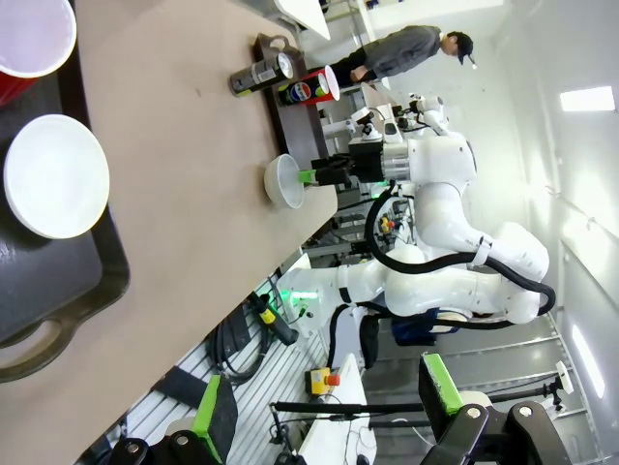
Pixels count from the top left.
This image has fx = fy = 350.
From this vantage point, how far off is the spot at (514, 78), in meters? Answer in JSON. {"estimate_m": 3.618}
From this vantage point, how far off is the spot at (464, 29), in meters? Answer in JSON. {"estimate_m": 3.444}
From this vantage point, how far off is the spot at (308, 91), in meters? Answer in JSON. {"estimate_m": 0.787}
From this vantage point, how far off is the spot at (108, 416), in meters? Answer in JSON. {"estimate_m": 0.303}
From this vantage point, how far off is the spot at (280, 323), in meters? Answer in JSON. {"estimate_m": 0.881}
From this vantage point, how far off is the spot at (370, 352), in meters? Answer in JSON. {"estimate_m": 2.153}
